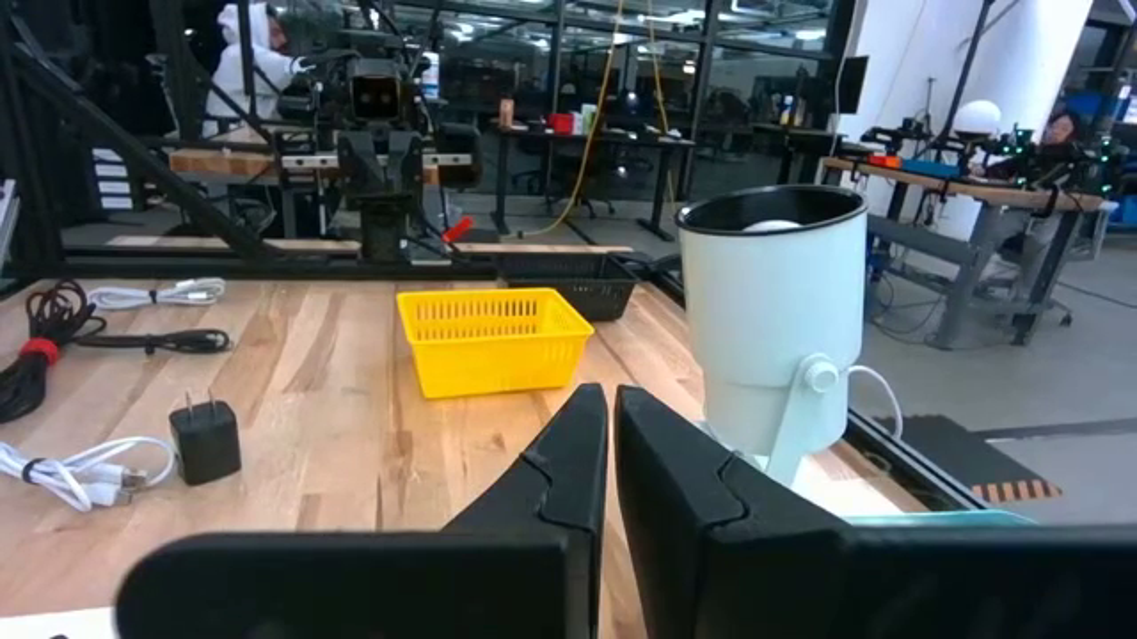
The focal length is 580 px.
Which is nearest the camera out of the cylinder @ [771, 240] and the plug @ [203, 423]?
the cylinder

how long the plug @ [203, 423] in real life
~4.8 centimetres

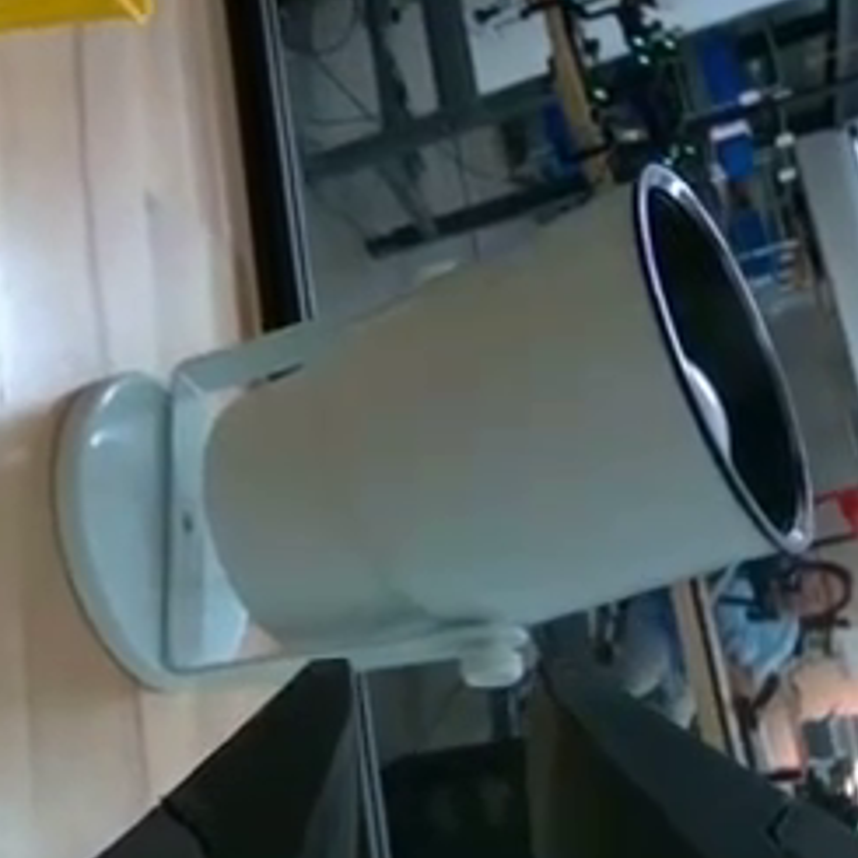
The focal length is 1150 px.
how long the cylinder @ [527, 457] in real life
~17.7 centimetres

